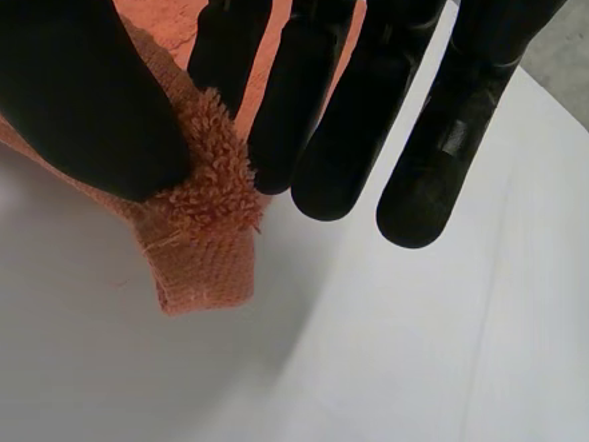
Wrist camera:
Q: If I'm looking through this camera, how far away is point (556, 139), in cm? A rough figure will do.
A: 52
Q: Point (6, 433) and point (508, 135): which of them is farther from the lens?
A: point (508, 135)
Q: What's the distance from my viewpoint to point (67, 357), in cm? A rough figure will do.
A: 14
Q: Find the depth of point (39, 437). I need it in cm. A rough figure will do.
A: 13
